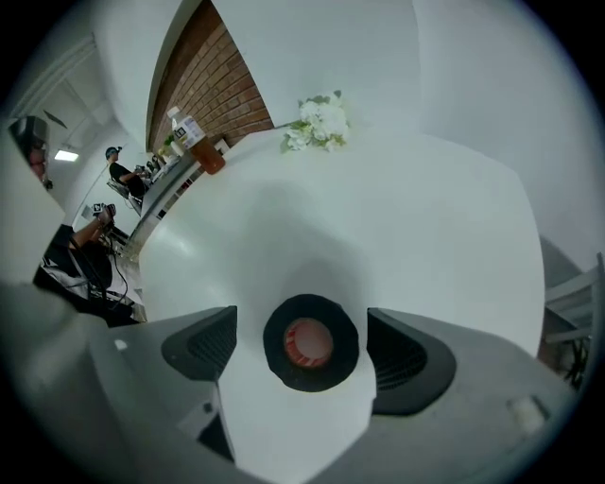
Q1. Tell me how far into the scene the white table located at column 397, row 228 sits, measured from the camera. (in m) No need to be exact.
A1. Approximately 0.13 m.

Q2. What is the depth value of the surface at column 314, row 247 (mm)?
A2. Approximately 154 mm.

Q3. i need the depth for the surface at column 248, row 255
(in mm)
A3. Approximately 177 mm.

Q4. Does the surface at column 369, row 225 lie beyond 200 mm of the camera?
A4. No.

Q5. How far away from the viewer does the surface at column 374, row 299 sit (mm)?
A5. Approximately 110 mm.

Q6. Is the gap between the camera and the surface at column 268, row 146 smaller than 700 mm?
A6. Yes.

